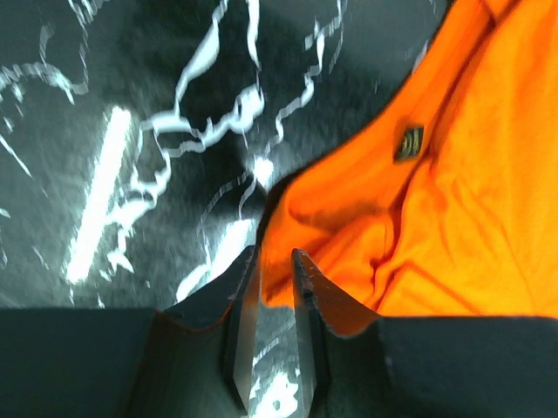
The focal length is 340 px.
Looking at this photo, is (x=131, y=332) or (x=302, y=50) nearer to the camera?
(x=131, y=332)

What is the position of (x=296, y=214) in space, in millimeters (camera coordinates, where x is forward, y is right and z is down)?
(173, 8, 1)

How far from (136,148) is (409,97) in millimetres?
131

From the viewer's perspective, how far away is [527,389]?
0.029 metres

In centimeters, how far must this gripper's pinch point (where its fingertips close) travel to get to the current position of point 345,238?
4.5

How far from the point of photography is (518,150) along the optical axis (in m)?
0.182

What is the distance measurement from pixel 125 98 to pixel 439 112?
0.484 ft

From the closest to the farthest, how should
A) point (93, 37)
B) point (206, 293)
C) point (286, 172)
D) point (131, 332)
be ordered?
point (131, 332), point (206, 293), point (93, 37), point (286, 172)

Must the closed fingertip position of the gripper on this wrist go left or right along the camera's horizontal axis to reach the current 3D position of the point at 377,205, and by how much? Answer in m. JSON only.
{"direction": "right", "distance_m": 0.053}

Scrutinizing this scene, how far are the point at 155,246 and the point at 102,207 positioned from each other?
31 millimetres

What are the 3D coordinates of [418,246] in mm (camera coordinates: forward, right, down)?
(185, 75, 19)

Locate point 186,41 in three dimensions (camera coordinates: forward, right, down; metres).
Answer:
(0.137, -0.038, -0.070)

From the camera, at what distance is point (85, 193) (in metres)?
0.150

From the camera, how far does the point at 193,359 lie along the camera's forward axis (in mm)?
48

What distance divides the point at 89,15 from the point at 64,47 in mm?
15

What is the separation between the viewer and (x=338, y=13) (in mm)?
148

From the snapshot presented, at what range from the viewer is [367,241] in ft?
0.581

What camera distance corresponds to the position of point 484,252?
0.652 ft

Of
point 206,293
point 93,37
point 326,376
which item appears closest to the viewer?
point 326,376

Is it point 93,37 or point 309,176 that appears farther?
point 309,176

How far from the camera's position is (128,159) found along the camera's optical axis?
0.149 metres

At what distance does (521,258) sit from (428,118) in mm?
118

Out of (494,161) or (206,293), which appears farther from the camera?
(494,161)

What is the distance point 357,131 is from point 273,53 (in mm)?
56

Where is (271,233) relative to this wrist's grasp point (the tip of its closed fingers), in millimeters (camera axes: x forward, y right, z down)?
(25, -3, -8)

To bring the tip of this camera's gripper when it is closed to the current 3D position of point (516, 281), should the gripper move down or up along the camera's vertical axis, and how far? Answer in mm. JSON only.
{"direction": "down", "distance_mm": 26}

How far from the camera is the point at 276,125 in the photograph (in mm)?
160
